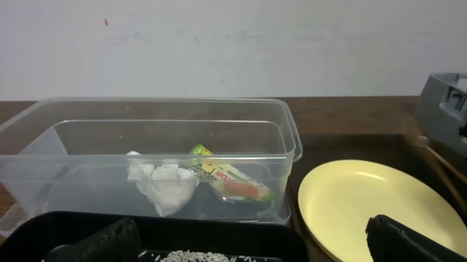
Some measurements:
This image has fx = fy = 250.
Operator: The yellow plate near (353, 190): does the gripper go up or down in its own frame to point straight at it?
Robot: down
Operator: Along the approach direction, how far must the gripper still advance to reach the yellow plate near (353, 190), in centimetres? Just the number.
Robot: 21.0
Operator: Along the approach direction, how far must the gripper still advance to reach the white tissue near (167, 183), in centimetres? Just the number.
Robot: 14.2
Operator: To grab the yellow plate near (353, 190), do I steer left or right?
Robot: right
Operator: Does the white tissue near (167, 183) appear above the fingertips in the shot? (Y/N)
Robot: Y.
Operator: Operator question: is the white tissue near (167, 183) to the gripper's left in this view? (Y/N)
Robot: Y.
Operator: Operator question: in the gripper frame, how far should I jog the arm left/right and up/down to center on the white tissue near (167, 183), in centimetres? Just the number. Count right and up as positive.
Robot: -8.5, -8.1
